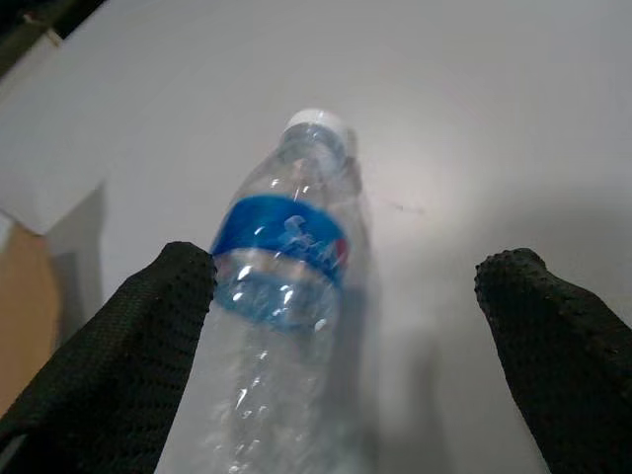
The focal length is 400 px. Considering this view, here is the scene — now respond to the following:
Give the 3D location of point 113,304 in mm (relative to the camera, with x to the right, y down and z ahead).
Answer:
(-35, 13, 69)

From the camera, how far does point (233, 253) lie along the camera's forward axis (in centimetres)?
13.5

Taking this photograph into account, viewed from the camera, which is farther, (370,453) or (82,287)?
(82,287)

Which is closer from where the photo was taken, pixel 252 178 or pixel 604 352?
pixel 604 352

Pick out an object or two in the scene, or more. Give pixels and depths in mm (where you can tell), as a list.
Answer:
- white cap (313, 123): 179 mm
- blue label (283, 249): 134 mm
- clear plastic bottle (281, 297)

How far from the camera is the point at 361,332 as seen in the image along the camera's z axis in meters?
0.162

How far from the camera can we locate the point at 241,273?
5.19 inches

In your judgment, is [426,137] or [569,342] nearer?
[569,342]

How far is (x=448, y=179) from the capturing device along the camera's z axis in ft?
0.586

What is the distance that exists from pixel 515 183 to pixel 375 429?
0.111 m

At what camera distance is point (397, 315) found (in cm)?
15.9

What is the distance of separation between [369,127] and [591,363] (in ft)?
0.552

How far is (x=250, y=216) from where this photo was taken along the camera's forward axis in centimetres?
14.1

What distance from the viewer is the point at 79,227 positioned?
277 mm

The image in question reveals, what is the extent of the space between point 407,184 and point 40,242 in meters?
0.206

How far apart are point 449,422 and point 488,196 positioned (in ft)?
0.294

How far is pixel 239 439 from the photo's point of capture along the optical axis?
13.2 cm

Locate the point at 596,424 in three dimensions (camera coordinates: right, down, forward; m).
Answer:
(0.043, 0.029, 0.061)
